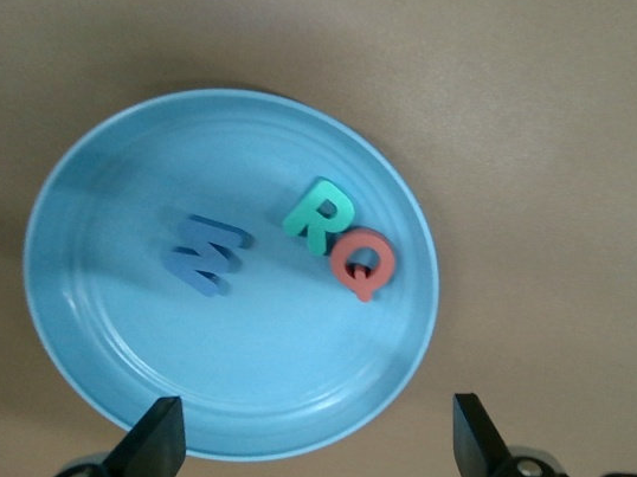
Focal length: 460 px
Q1. Estimate the distance between the fingertips and the blue plate at (280,362). A rough figure will do. Tell me briefly.
A1. 0.10 m.

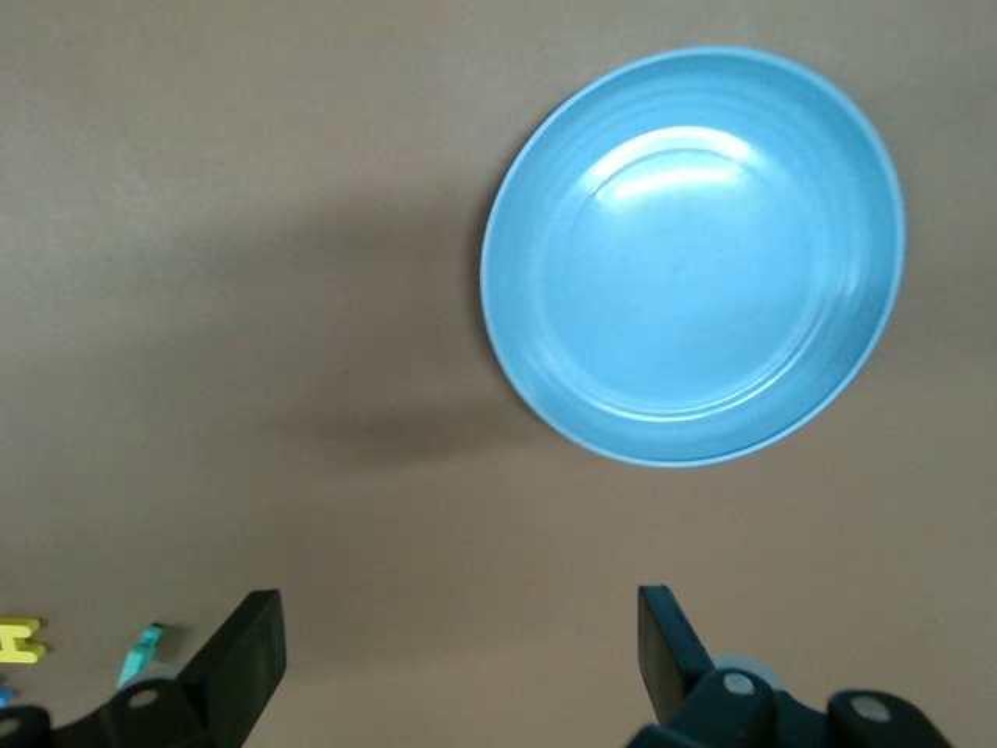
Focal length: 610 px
Q2. Estimate the distance between the fingertips and the blue plate at (694,256). A rough figure will do. Tell me briefly.
A2. 0.21 m.

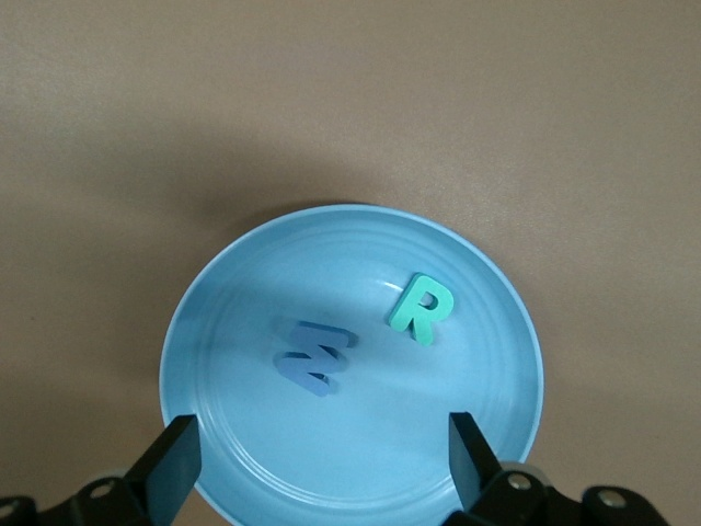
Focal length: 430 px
Q3. Estimate the distance between the fingertips and the thin teal letter at (410,311). A rough figure will do. Tell me briefly.
A3. 0.08 m.

